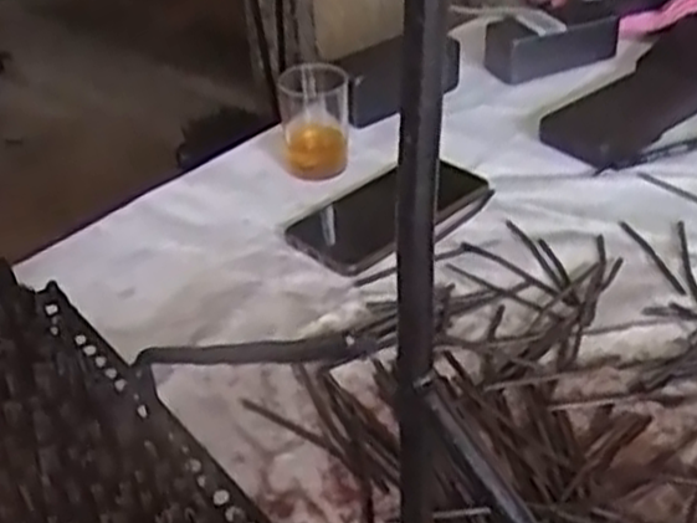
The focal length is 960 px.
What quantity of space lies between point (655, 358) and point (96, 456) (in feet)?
1.205

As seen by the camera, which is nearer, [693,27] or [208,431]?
[208,431]

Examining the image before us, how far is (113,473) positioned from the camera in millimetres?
389

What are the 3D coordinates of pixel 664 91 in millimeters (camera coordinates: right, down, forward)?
(301, -162, 904)

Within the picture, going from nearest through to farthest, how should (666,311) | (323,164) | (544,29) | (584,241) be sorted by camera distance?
(666,311) → (584,241) → (323,164) → (544,29)

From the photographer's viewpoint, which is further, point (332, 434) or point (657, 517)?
point (332, 434)

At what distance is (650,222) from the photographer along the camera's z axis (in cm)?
73.7

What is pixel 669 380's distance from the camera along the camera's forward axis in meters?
0.594

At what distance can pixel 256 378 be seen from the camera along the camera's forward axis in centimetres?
60.7

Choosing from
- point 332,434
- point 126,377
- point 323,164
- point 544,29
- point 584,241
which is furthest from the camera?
point 544,29

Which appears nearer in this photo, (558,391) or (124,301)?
(558,391)

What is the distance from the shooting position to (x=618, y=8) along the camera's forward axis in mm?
1018

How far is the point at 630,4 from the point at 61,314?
74.7cm

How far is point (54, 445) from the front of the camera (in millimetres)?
405

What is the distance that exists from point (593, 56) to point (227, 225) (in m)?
0.464

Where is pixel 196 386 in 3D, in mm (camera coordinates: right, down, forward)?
(-94, 78, 597)

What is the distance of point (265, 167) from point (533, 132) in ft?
0.800

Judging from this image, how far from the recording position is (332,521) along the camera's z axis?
513mm

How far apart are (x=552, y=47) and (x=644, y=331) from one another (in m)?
0.425

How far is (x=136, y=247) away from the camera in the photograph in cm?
72.5

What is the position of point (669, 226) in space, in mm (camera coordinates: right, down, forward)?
(246, -27, 732)

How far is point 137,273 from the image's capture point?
2.310 feet

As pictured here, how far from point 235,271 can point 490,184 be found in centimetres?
23.1
